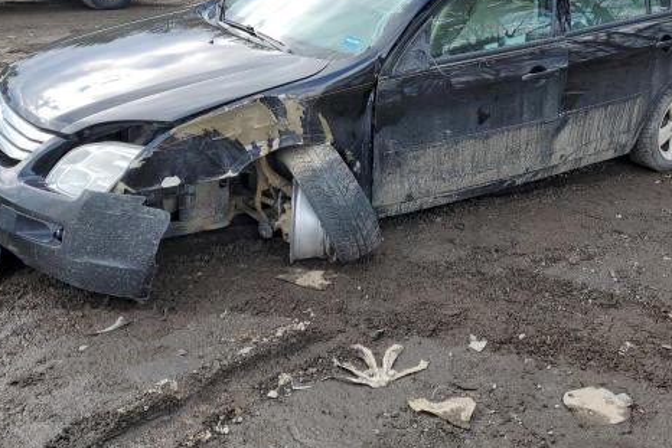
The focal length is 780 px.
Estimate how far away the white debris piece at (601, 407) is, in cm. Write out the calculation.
Edges: (563, 395), (630, 412)
Physical size ≈ 24.8 cm
Apparent size = √((630 − 563)² + (412 − 395)²) = 69 px
Distance = focal length × physical size / apparent size = 780 × 24.8 / 69 = 280.3 cm
